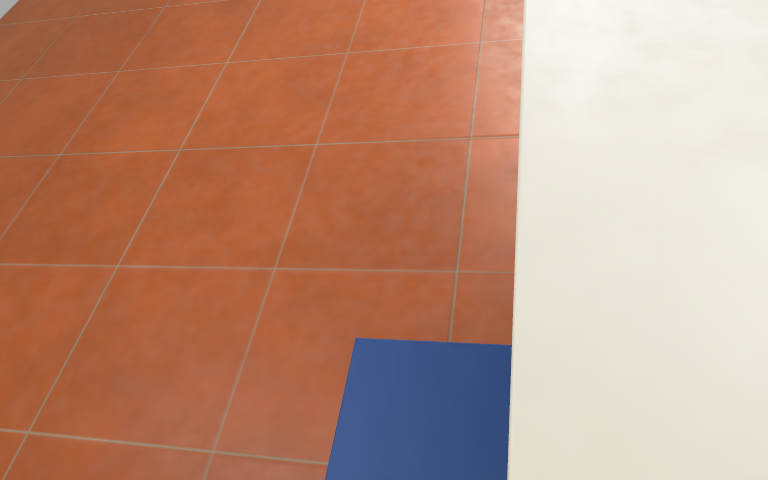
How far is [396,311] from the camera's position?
3.827 feet

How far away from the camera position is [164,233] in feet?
4.72

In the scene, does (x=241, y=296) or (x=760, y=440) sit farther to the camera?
(x=241, y=296)

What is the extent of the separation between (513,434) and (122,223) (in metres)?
1.47

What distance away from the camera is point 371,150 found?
1.48 m

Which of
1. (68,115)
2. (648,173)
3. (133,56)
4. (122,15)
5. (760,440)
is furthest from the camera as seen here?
(122,15)

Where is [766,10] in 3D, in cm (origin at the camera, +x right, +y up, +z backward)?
(21.4, 12.8, -33.3)

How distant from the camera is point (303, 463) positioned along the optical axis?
1.01 meters

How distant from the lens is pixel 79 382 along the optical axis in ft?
3.96

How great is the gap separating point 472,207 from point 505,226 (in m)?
0.09

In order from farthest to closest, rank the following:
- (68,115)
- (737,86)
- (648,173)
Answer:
(68,115) → (737,86) → (648,173)

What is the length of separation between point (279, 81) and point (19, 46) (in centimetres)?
121.4

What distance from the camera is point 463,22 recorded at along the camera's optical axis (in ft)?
5.79

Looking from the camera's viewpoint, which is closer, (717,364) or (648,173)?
(717,364)

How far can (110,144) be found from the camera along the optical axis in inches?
67.91

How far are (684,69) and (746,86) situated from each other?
1.23 inches

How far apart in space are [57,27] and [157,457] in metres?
1.93

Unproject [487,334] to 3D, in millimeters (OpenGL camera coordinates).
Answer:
(191, -174, -1095)

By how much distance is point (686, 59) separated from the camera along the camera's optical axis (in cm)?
32.0

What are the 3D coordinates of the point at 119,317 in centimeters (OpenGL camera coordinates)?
(-57.7, -16.9, -129.8)

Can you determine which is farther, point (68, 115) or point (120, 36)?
point (120, 36)

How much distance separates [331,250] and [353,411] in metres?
0.79

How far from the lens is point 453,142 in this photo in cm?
144.3
